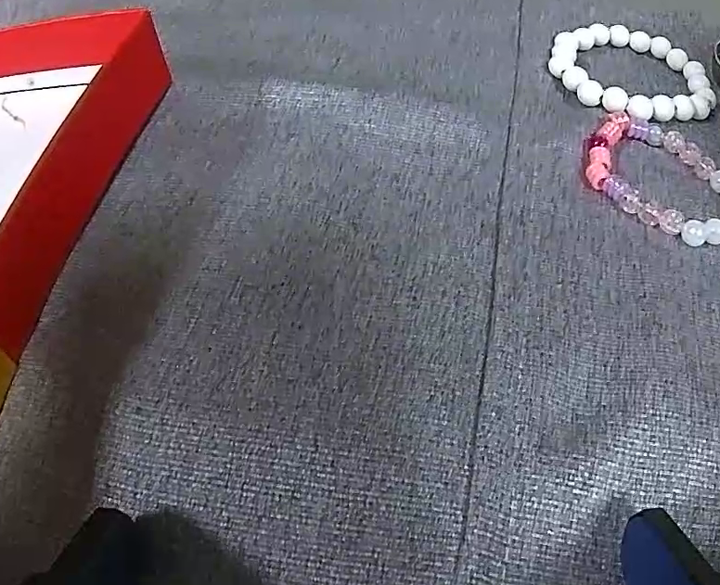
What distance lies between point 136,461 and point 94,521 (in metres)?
0.023

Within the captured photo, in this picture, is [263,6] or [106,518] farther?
[263,6]

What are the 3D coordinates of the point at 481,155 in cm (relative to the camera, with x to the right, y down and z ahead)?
(3.6, -4.2, 16.5)

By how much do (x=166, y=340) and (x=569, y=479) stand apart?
96 mm

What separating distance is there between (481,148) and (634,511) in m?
0.111

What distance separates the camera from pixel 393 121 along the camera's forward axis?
174 mm

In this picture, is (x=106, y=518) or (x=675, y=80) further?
(x=675, y=80)

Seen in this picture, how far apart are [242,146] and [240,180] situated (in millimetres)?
15

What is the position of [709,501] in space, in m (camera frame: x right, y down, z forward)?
(0.077, 0.044, 0.102)

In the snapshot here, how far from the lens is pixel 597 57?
0.198 m

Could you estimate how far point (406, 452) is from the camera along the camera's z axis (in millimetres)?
114

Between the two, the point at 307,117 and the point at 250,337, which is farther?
the point at 307,117

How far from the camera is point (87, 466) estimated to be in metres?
0.113

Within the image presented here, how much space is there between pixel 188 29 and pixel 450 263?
0.159 metres

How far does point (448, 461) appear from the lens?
0.368ft

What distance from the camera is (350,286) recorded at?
0.138 meters

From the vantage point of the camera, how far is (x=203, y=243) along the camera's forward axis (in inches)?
5.80

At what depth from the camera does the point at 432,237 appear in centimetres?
14.7

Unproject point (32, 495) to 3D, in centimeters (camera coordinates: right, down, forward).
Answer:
(-7.6, 4.4, 10.9)

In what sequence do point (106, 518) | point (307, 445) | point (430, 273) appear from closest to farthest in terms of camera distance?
point (106, 518), point (307, 445), point (430, 273)

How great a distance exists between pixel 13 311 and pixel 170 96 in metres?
0.099

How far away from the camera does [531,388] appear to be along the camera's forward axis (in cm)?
12.1

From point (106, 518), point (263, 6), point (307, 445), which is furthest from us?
point (263, 6)
